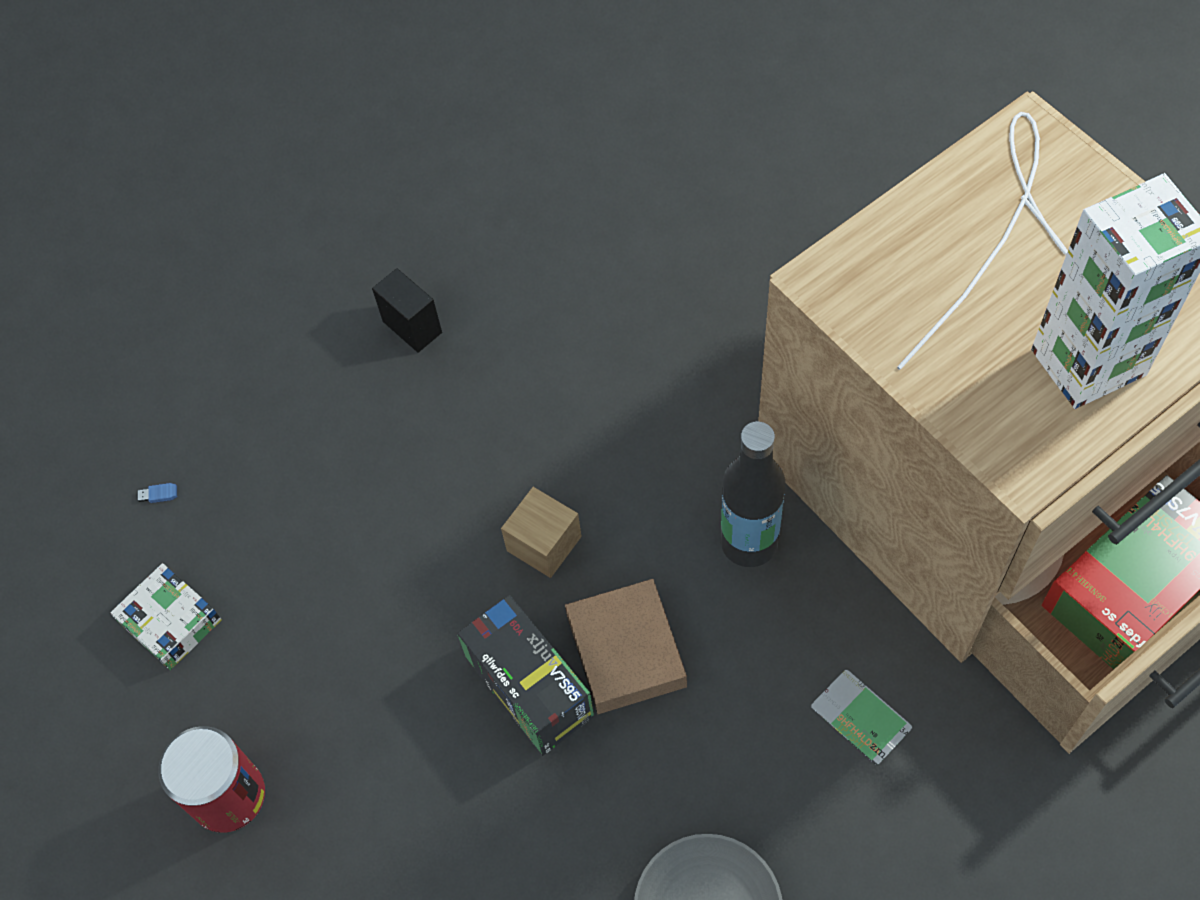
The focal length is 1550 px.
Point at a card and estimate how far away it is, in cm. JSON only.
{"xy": [861, 717], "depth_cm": 151.8}
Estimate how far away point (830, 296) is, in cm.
136.0
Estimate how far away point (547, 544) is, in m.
1.56
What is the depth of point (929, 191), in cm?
140.7
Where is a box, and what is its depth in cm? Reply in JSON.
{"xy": [1119, 290], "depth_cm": 114.7}
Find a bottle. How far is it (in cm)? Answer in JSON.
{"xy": [752, 500], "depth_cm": 146.9}
